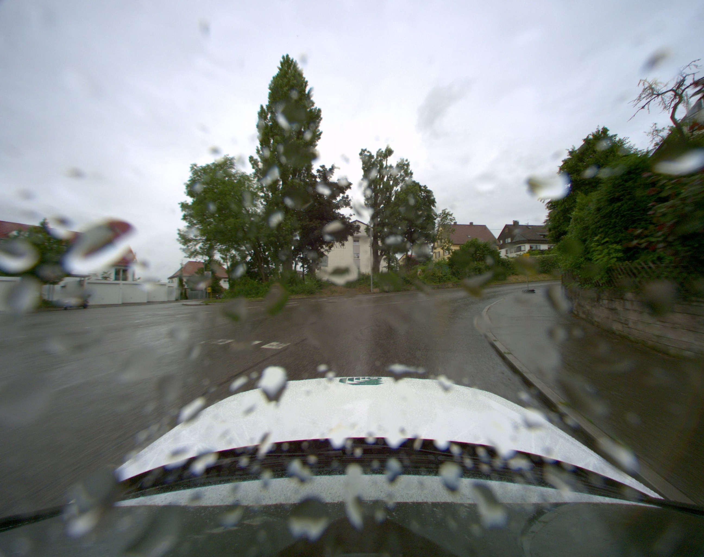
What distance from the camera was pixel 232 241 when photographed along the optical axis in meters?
22.5

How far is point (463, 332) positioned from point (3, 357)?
10.0 meters

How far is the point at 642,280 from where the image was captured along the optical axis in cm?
523

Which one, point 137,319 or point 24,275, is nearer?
point 137,319

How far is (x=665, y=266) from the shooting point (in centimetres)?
470

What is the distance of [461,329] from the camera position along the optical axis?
7.75 m

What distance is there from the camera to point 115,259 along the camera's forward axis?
39.3m

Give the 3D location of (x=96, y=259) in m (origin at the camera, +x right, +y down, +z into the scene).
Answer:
(-36.61, -2.44, 37.04)

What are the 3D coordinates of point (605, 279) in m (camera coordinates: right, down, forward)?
(6.28, 0.07, 6.65)

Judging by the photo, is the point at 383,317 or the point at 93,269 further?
the point at 93,269

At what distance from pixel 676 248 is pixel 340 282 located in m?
23.9

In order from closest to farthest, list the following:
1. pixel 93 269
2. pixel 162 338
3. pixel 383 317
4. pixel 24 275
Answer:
1. pixel 162 338
2. pixel 383 317
3. pixel 24 275
4. pixel 93 269

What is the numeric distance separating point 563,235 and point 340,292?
1800 cm

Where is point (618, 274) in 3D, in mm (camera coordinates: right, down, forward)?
(5551, -45, 5585)

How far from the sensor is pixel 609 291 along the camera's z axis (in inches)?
244

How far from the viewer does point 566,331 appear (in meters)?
6.42

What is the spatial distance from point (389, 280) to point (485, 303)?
1567 centimetres

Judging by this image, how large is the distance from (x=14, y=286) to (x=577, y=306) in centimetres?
3594

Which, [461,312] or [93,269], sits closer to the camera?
[461,312]

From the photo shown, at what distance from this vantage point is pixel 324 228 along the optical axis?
24.1 m

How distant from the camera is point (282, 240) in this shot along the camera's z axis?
22050 millimetres

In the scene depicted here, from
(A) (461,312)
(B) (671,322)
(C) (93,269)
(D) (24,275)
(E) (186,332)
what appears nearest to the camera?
(B) (671,322)

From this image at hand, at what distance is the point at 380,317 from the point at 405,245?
23983mm
